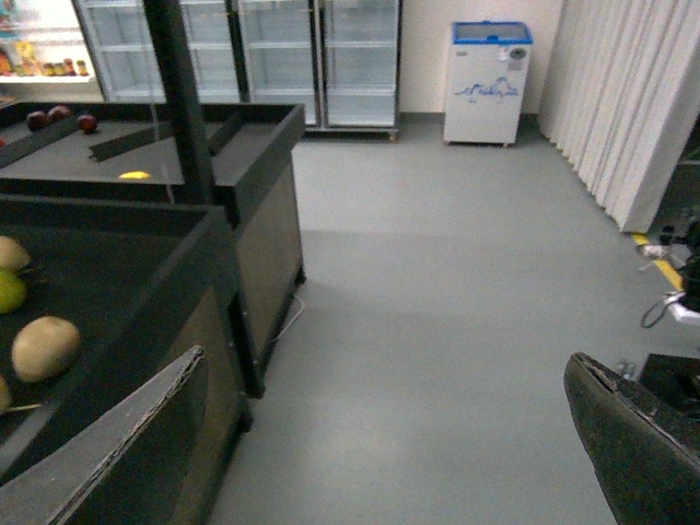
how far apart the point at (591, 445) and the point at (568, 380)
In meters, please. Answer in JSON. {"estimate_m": 0.015}
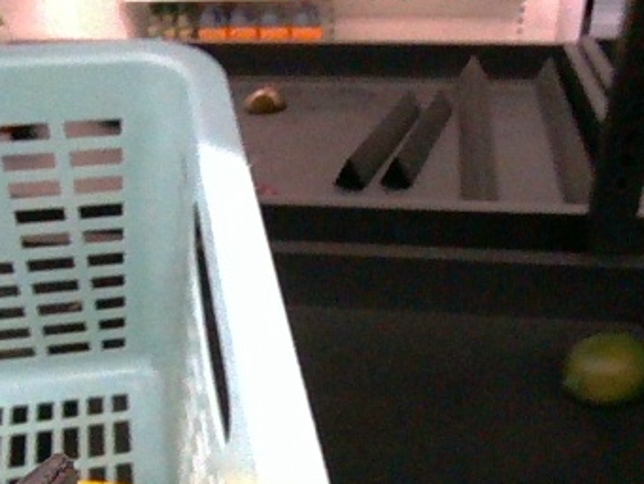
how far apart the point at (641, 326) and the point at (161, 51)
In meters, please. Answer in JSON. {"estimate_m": 0.652}
